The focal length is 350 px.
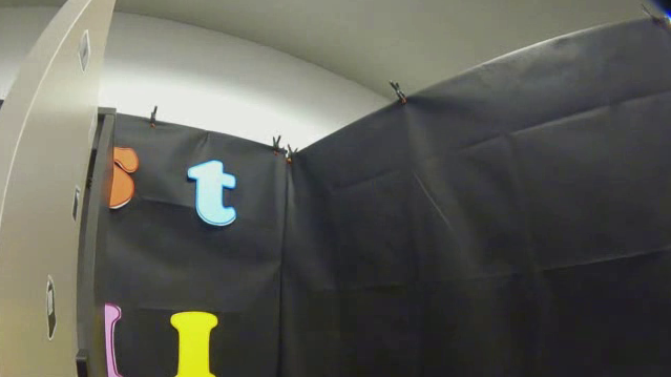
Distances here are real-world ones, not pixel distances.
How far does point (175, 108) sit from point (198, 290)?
0.82 m

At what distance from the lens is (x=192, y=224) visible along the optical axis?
0.98 meters

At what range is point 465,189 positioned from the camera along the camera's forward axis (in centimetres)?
73.5

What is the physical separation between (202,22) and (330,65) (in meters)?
0.89

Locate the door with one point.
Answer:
(30, 229)

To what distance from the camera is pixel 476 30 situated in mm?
1821

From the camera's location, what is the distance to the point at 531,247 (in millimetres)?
585

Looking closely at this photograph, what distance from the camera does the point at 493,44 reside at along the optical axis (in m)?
1.91

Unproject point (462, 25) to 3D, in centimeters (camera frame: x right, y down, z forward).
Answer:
(86.1, -119.1, 179.5)

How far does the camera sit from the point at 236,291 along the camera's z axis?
99.1 centimetres

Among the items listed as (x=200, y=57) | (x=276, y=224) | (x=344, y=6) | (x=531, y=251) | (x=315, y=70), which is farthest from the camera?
(x=315, y=70)

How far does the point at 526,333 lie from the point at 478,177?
38.5 centimetres

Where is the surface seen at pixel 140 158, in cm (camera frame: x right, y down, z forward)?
(-61.7, -13.6, 95.0)

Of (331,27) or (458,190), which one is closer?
(458,190)

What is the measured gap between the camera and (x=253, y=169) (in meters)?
1.25

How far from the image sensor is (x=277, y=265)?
1143 millimetres

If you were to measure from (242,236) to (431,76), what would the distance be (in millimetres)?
1951

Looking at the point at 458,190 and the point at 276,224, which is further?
the point at 276,224
